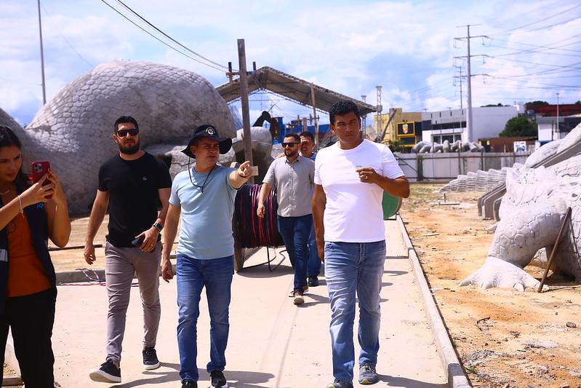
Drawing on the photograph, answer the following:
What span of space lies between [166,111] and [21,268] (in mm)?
21259

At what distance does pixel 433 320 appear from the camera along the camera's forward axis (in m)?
6.07

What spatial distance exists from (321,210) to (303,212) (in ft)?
9.99

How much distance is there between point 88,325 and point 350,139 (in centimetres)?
414

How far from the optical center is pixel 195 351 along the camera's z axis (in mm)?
4602

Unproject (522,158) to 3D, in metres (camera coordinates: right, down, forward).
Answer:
(14.69, -2.26, 38.28)

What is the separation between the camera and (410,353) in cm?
552

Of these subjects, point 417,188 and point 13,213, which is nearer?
point 13,213

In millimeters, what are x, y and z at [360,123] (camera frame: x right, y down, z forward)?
(538, -543, 4656)

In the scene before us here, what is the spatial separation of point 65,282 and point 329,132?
25546 mm

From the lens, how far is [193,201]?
4.79 m

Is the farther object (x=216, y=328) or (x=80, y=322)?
(x=80, y=322)

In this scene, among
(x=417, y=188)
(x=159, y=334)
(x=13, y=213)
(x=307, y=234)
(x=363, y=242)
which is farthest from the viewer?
(x=417, y=188)

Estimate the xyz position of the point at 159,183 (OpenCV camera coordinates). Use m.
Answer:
(-1.14, -0.10, 5.27)

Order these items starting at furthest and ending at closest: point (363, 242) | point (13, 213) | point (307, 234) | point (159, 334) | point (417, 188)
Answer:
1. point (417, 188)
2. point (307, 234)
3. point (159, 334)
4. point (363, 242)
5. point (13, 213)

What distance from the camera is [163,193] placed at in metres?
5.25

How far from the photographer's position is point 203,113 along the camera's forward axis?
82.9ft

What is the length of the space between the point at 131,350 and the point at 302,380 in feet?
6.33

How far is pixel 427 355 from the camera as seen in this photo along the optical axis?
17.8 feet

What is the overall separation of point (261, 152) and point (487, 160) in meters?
19.6

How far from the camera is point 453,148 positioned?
43.2 m

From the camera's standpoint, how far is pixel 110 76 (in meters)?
24.1

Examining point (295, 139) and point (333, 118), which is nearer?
point (333, 118)
